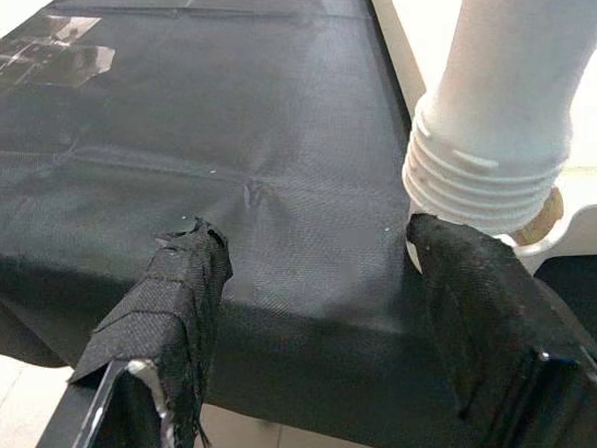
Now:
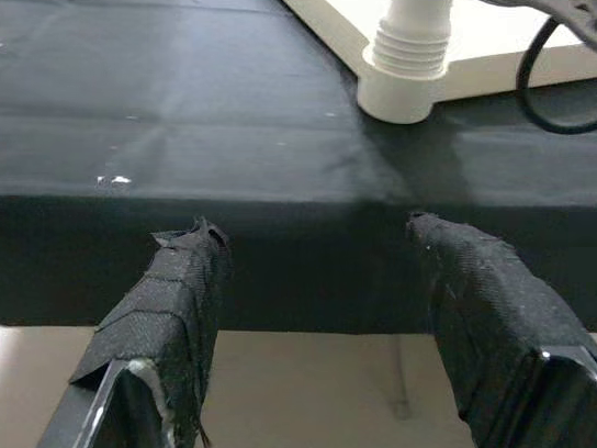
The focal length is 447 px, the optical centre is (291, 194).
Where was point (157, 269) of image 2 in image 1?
on the gripper
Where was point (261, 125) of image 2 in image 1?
[346, 203]
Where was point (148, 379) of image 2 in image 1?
on the gripper
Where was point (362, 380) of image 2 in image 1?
hidden
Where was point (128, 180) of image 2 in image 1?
hidden
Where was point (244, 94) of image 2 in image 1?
[336, 151]
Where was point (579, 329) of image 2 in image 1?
on the gripper
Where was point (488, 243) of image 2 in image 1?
on the gripper
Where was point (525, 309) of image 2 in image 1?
on the gripper
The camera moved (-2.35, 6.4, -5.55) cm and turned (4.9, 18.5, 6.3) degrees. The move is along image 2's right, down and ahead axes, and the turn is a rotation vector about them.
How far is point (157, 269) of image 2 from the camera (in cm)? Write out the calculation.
Match in image 1: it moves with the camera, so can't triangulate
Depth by eye ≈ 7.9 cm
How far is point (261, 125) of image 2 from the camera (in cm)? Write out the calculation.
Match in image 1: (346, 203)
Lens distortion: small
Corrected for the turn = (346, 203) rotated by (-4.9, -18.5, -6.3) degrees = (203, 244)
Parallax in y = 244 - 125 = 119 px
Pixels from centre = 244 - 194 = 50 px
Depth = (focal length * move down - pixels from centre * move ahead) / parallax = (447 * 6.4 - 50 * (-5.55)) / 119 = (2860.8 - (-277.5)) / 119 = 3138.3 / 119 = 26.4 cm
